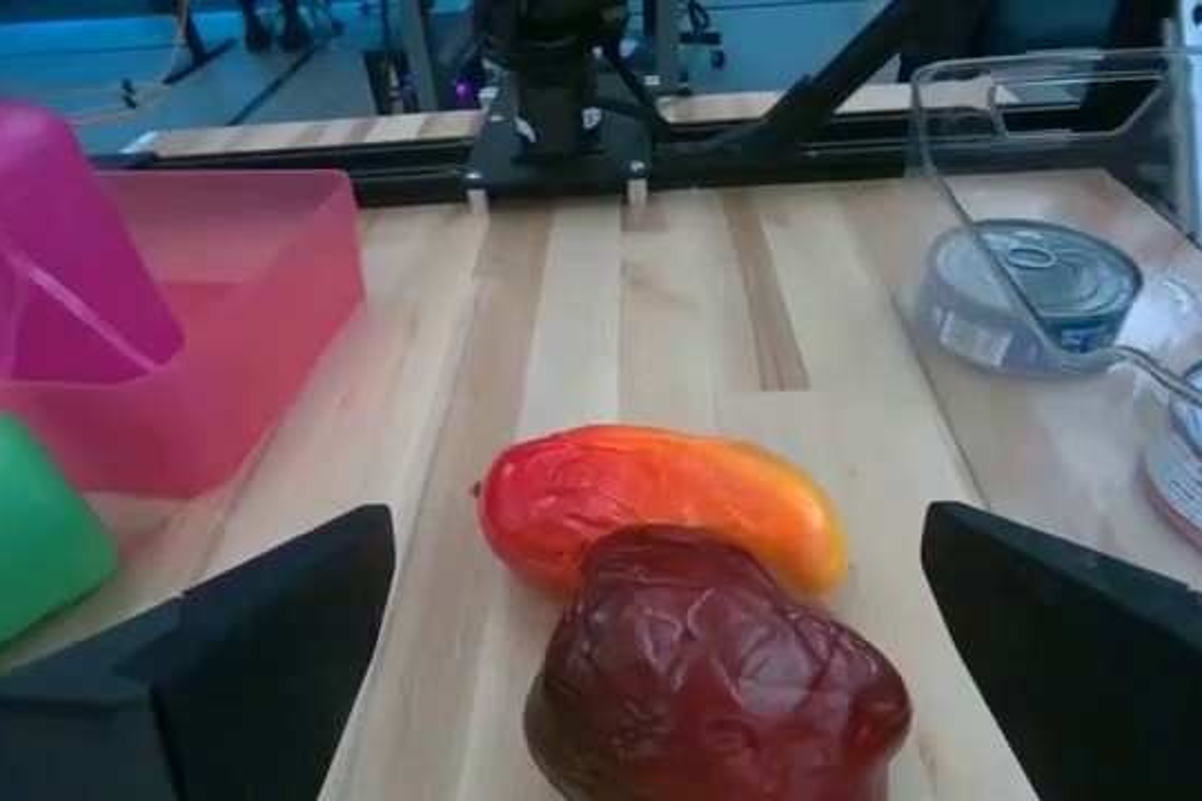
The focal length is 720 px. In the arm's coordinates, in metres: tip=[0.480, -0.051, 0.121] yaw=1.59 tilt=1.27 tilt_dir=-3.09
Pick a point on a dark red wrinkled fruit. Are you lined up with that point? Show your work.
Dark red wrinkled fruit: pixel (715, 697)
Going straight down, the gripper lands at: (678, 753)
Offset right in the image ~ 0.008 m
Offset up in the image ~ 0.009 m
Image right, in the arm's axes = (cos(yaw), sin(yaw)) = (cos(1.59), sin(1.59)) = (-0.019, 1.000)
Image up, in the arm's axes = (-sin(yaw), cos(yaw)) = (-1.000, -0.019)
Move = offset right * image right + offset up * image up = 0.008 * (-0.019, 1.000) + 0.009 * (-1.000, -0.019) = (-0.009, 0.008) m
New position = tip + move = (0.480, -0.051) + (-0.009, 0.008) = (0.471, -0.043) m
Length of the move = sqrt((-0.009)**2 + 0.008**2) = 0.012 m
Lined up (within 0.02 m)? 0.012 < 0.02, so yes
